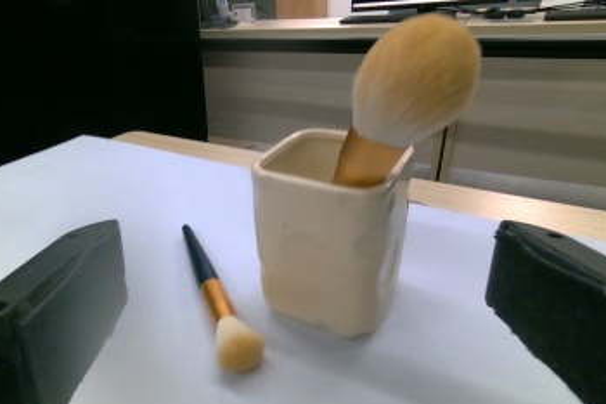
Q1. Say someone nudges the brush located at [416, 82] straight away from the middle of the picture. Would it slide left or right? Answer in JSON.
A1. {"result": "right"}

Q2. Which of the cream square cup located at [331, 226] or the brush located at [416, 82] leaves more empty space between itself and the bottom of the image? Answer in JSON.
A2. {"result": "the brush"}

